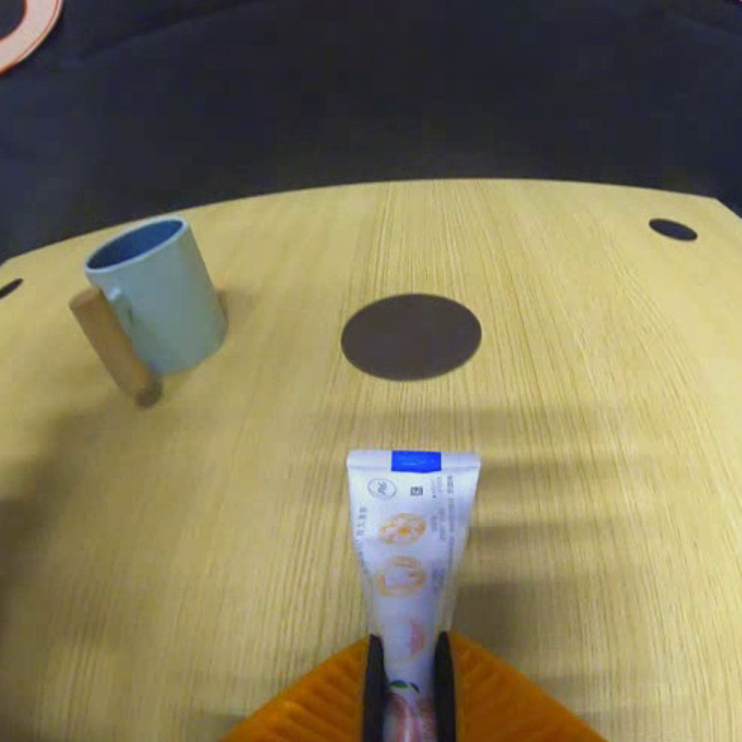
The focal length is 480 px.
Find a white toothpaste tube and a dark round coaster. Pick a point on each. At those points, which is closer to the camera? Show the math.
White toothpaste tube: pixel (410, 524), depth ≈ 15.0 cm
Dark round coaster: pixel (410, 336), depth ≈ 32.1 cm
Compare the depths: 15.0 < 32.1
Closer to the camera: white toothpaste tube
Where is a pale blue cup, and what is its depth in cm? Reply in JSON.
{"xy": [157, 295], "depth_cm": 27.3}
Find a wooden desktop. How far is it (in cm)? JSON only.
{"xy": [669, 509], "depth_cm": 22.0}
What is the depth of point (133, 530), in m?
0.237
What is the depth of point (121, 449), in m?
0.276
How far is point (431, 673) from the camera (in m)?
0.127
